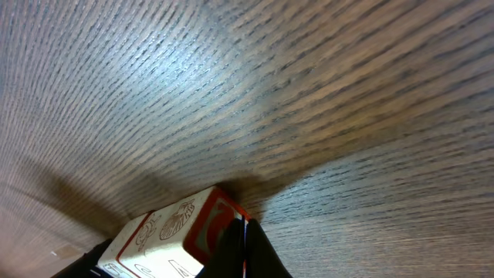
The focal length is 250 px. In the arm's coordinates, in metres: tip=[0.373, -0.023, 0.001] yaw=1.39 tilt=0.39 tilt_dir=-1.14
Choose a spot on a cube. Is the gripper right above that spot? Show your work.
Cube: at (162, 246)
Spot straight below the gripper: (254, 205)
Offset right in the picture ≈ -0.027 m
Offset up in the picture ≈ -0.002 m
Picture right, in the arm's axes = (cos(yaw), sin(yaw)) = (cos(1.39), sin(1.39)) = (0.180, 0.984)
Picture up, in the arm's axes = (-sin(yaw), cos(yaw)) = (-0.984, 0.180)
Move = offset right * picture right + offset up * picture up = -0.027 * (0.180, 0.984) + (-0.002) * (-0.984, 0.180) = (-0.003, -0.027) m
Goal = tip + move = (0.373, -0.023) + (-0.003, -0.027) = (0.370, -0.050) m
Distance to move = sqrt((-0.003)^2 + (-0.027)^2) = 0.027 m
Lined up (within 0.02 m)? 0.027 >= 0.02, so no
